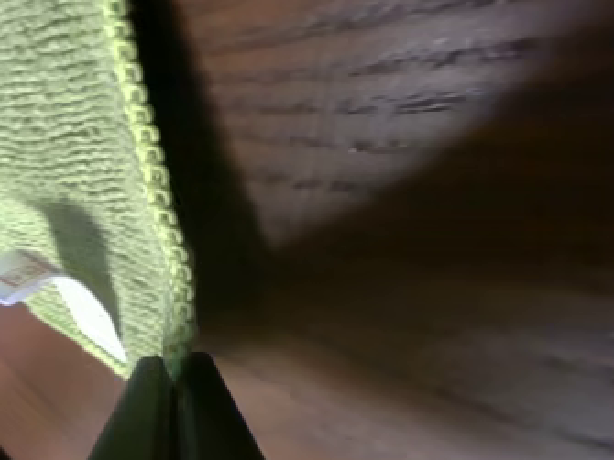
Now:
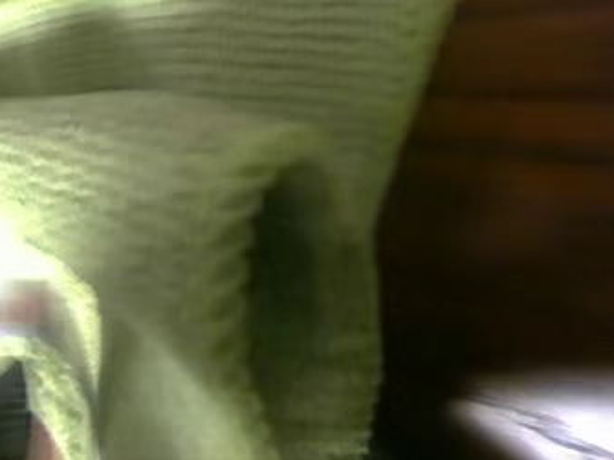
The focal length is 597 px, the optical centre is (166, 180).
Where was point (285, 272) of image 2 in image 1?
moved
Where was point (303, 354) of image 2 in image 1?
moved
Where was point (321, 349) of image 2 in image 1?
moved
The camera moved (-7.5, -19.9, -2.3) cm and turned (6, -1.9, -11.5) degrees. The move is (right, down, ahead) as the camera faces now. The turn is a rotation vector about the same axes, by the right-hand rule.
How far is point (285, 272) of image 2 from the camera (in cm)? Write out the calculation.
In image 1: it moved, so can't triangulate
Depth ≈ 7.6 cm
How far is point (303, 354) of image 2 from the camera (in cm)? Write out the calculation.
In image 1: it moved, so can't triangulate
Depth ≈ 7.5 cm
